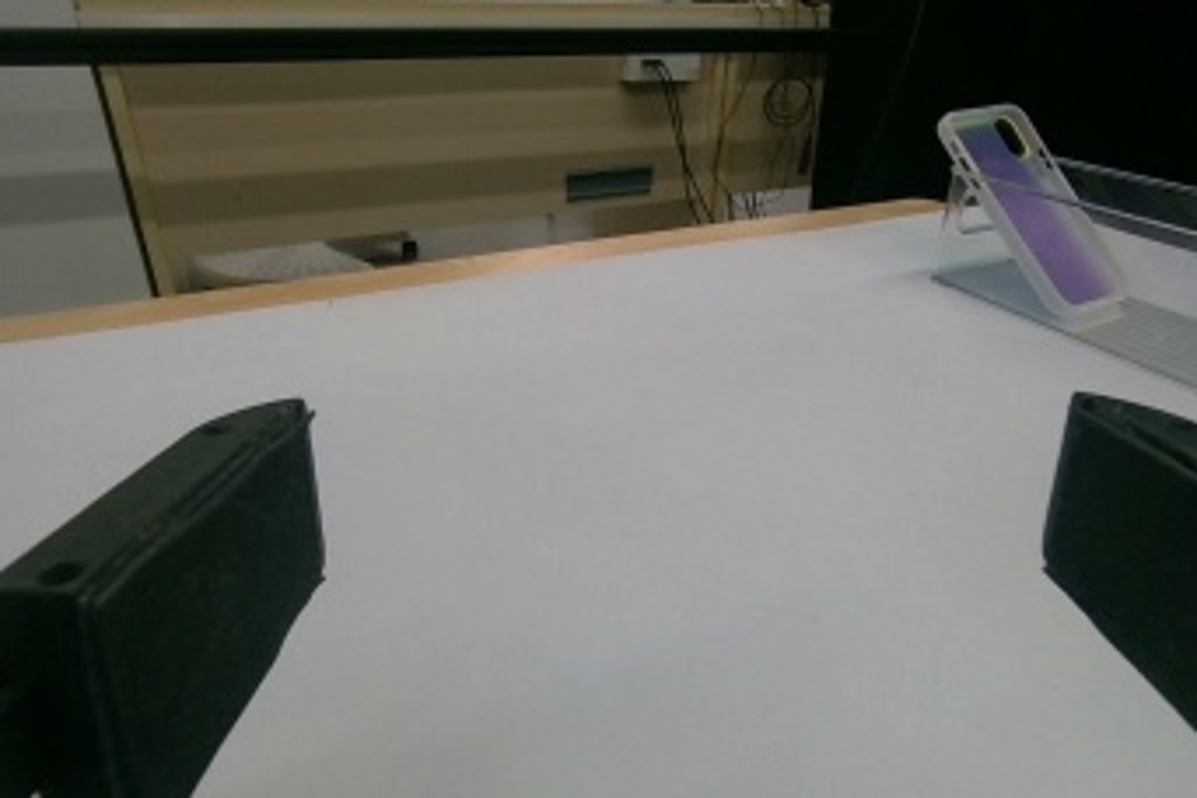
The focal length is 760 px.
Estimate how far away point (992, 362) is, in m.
0.390
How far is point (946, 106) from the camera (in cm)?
124.4
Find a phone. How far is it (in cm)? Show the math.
Pixel: (992, 141)
Endpoints: (972, 111), (1099, 312)
Apparent size = sqrt((1099 - 972)**2 + (312 - 111)**2) = 238 px
Actual size ~ 15.1 cm
Distance from the camera = focal length * actual size / apparent size = 760 * 15.1 / 238 = 48.2 cm
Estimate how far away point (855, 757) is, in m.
0.189
